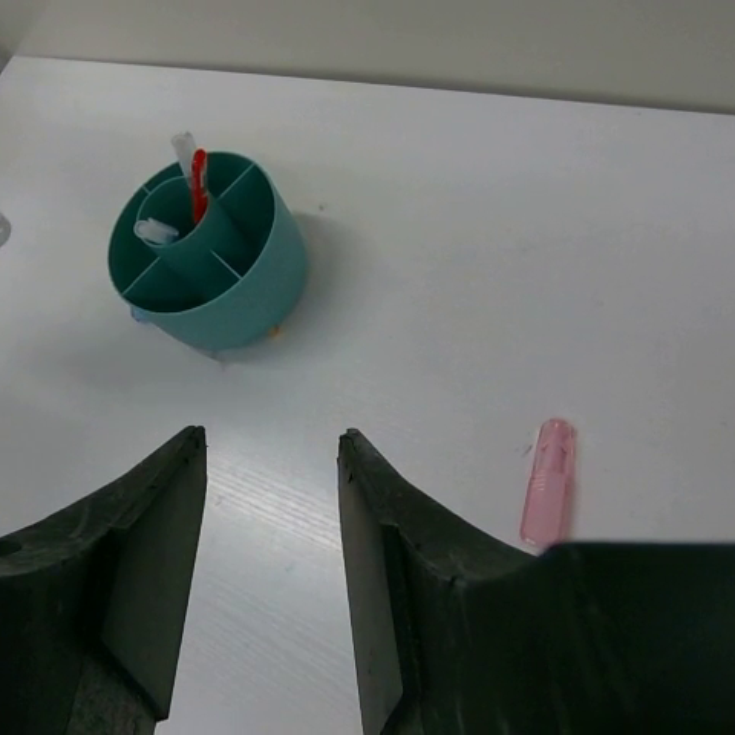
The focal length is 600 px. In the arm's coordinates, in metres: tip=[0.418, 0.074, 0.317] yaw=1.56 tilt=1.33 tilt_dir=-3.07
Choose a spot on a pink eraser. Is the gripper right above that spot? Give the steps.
Pink eraser: at (553, 467)
Where the gripper would land: (436, 569)
Offset right in the image: about 0.083 m
Offset up in the image: about 0.060 m
Image right, in the arm's axes = (cos(yaw), sin(yaw)) = (cos(1.56), sin(1.56)) = (0.011, 1.000)
Image up, in the arm's axes = (-sin(yaw), cos(yaw)) = (-1.000, 0.011)
Move = offset right * image right + offset up * image up = 0.083 * (0.011, 1.000) + 0.060 * (-1.000, 0.011) = (-0.059, 0.084) m
New position = tip + move = (0.418, 0.074) + (-0.059, 0.084) = (0.359, 0.158) m
Distance to move = sqrt((-0.059)^2 + 0.084^2) = 0.103 m
Lined up (within 0.02 m)? 0.103 >= 0.02, so no
